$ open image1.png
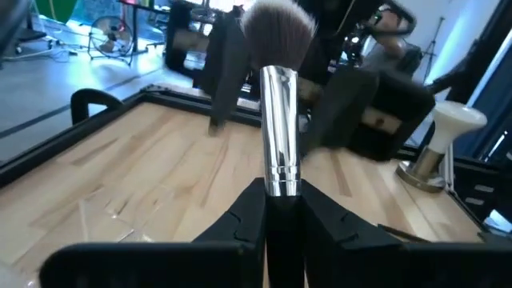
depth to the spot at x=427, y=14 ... 3295 millimetres
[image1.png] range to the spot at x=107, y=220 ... 315 millimetres
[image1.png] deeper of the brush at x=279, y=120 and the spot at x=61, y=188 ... The spot at x=61, y=188
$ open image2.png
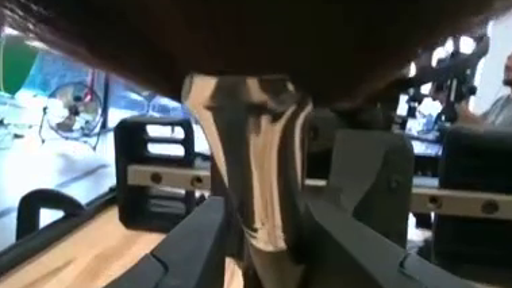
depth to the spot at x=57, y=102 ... 4126 millimetres
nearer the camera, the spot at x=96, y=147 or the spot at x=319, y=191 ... The spot at x=319, y=191
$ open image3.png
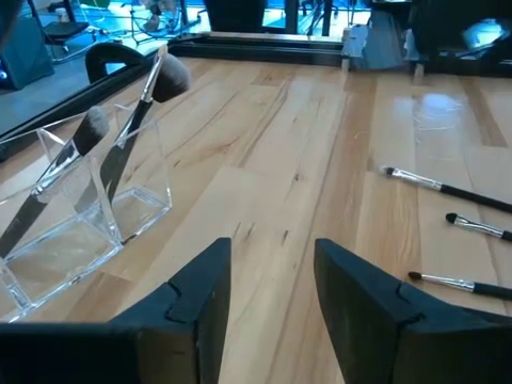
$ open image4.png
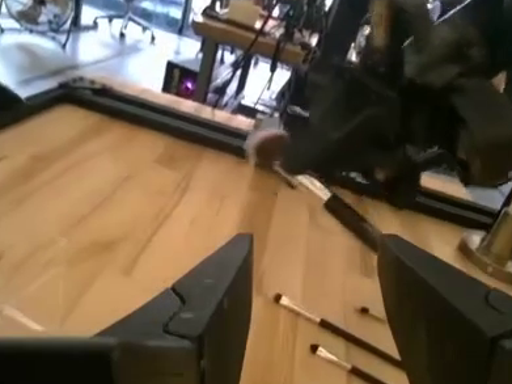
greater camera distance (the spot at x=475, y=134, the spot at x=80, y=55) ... The spot at x=80, y=55
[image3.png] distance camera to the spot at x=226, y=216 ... 276 millimetres
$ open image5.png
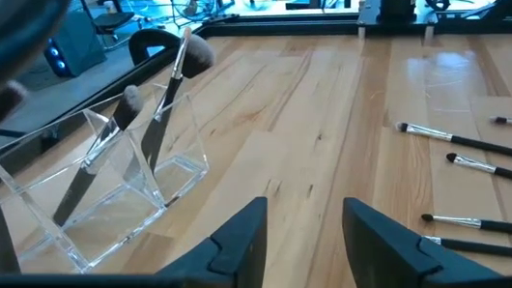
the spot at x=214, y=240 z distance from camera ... 73 millimetres
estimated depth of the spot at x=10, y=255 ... 206 millimetres
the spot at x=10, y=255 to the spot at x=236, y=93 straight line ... 291 millimetres
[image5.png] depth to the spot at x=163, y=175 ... 302 millimetres
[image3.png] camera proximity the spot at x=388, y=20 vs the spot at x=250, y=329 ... The spot at x=250, y=329
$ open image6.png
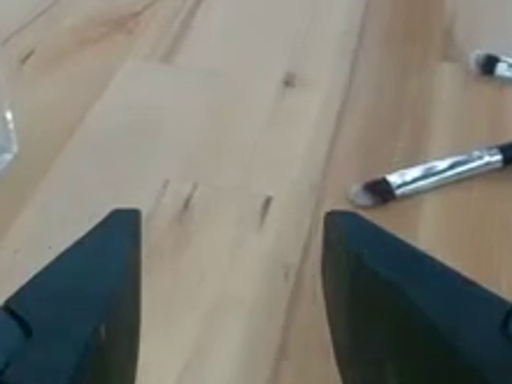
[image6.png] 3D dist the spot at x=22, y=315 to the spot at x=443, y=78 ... 271 millimetres
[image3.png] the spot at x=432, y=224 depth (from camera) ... 264 millimetres
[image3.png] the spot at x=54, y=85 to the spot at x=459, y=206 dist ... 3339 millimetres
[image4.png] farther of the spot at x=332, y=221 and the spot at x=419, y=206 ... The spot at x=419, y=206
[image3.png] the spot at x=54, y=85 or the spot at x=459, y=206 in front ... The spot at x=459, y=206
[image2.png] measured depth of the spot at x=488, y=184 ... 184 millimetres
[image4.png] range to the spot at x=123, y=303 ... 352 millimetres
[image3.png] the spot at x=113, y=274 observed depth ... 230 millimetres
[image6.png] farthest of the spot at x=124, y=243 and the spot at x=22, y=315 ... The spot at x=124, y=243
